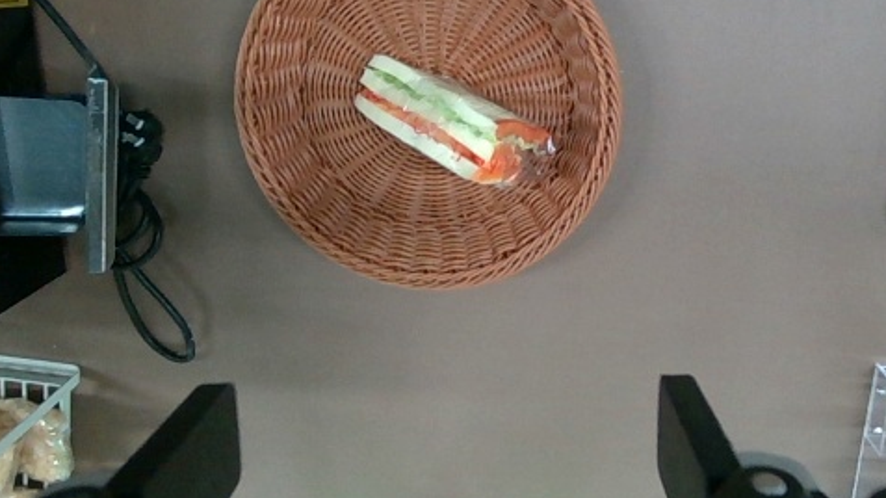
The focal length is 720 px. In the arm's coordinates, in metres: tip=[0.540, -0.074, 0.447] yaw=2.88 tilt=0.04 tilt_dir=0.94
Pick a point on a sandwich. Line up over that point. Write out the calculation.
Sandwich: at (448, 121)
Where the gripper would land: (538, 102)
Offset right in the image ≈ -0.059 m
Offset up in the image ≈ 0.001 m
Image right, in the arm's axes = (cos(yaw), sin(yaw)) = (cos(2.88), sin(2.88)) = (-0.966, 0.259)
Image up, in the arm's axes = (-sin(yaw), cos(yaw)) = (-0.259, -0.966)
Move = offset right × image right + offset up × image up = -0.059 × (-0.966, 0.259) + 0.001 × (-0.259, -0.966) = (0.057, -0.016) m
Goal = tip + move = (0.540, -0.074) + (0.057, -0.016) = (0.597, -0.090) m
Distance to move = √(0.057² + (-0.016)²) = 0.059 m
Lined up before moving (within 0.02 m)? 0.059 ≥ 0.02, so no
